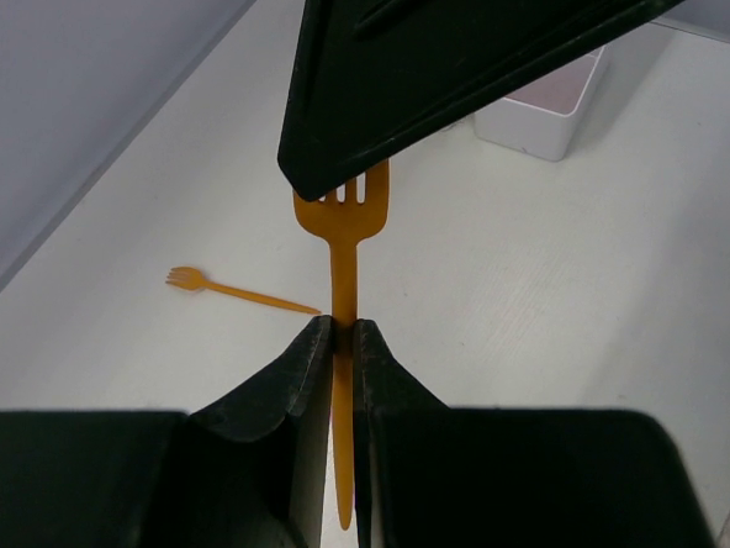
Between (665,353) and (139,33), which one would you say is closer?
(665,353)

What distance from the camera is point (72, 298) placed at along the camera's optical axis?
524 millimetres

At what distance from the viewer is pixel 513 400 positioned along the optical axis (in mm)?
393

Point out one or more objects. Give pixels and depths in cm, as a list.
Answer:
- orange fork [340, 224]: 12.0 cm
- white container [539, 125]: 42.9 cm

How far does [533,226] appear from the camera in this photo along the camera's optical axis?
0.45m

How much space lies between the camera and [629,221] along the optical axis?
43.0 cm

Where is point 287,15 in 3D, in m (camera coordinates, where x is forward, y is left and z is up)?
(0.622, 0.100, 0.336)

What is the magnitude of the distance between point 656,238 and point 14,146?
65.7cm

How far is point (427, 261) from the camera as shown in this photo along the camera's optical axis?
0.46 metres

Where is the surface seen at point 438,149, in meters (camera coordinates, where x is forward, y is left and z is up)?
(0.498, -0.076, 0.128)

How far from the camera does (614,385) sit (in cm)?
38.2

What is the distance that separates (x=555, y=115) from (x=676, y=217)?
0.14 meters

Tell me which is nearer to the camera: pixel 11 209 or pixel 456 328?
pixel 456 328

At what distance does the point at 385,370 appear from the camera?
0.326 feet

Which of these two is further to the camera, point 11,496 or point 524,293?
point 524,293

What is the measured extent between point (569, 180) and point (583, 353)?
16.6 centimetres

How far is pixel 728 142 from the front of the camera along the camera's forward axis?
438 millimetres

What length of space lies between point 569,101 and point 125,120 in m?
0.53
